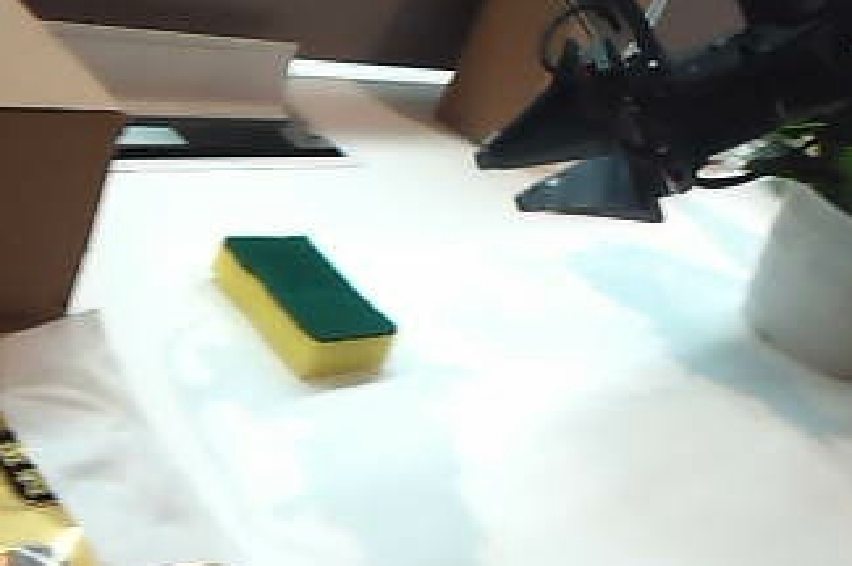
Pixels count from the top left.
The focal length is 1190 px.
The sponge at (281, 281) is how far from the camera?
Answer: 70.6 centimetres
